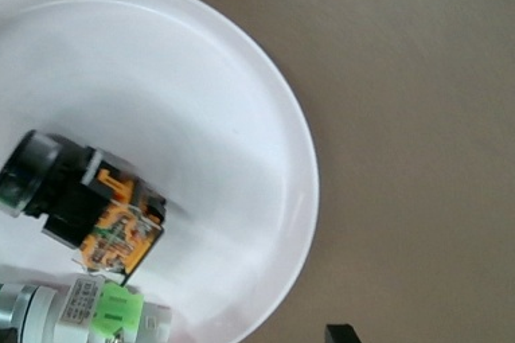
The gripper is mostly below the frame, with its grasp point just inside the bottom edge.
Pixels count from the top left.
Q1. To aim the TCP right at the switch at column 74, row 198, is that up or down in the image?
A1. Up.

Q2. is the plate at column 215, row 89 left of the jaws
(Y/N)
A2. N.

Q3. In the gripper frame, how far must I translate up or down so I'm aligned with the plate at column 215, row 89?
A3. 7.7 cm up.

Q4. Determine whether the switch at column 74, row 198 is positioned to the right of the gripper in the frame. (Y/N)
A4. N.

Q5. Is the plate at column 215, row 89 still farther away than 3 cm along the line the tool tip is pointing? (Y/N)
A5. Y.

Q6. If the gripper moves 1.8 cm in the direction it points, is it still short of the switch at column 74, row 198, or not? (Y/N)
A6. Y.

